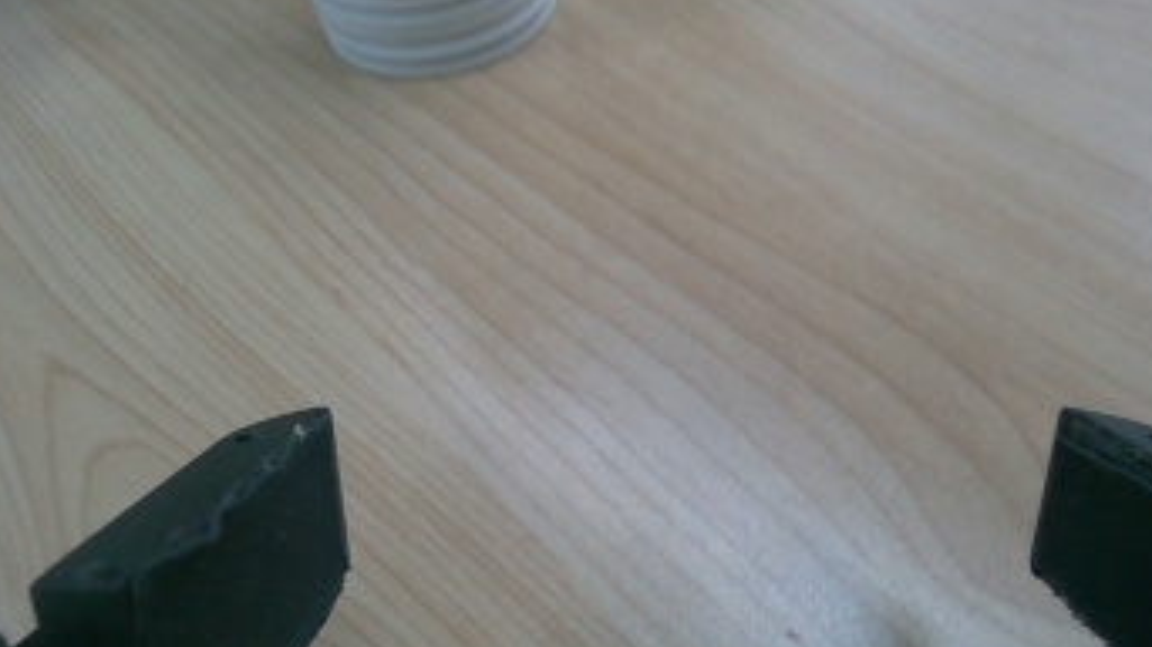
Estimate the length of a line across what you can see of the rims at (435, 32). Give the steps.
True span ≈ 6.2 cm
Edge pixels: (325, 32), (540, 32)
Span in pixels = 540 - 325 = 215 px
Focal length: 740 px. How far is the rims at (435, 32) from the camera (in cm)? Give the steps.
Distance = focal length * true span / span in pixels = 740 * 6.2 / 215 = 21.3 cm
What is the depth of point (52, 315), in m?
0.174
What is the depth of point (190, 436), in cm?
15.3
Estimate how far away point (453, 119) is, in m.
0.201
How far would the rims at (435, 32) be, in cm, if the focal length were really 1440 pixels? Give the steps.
Distance = focal length * true span / span in pixels = 1440 * 6.2 / 215 = 41.5 cm
